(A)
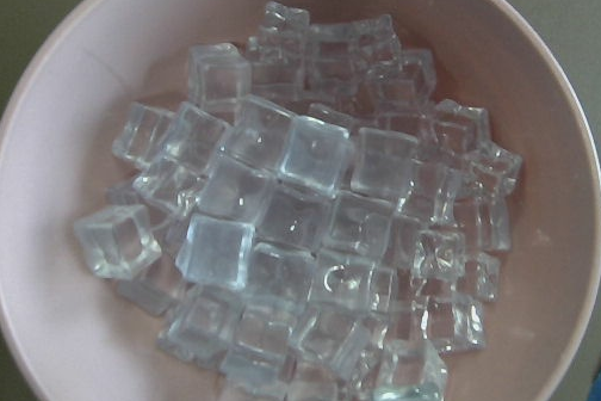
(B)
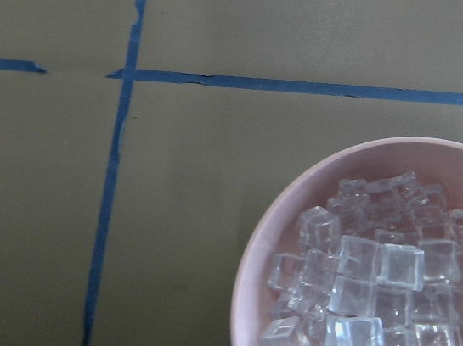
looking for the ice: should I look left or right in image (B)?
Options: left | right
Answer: right
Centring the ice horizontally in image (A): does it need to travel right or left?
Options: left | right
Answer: right
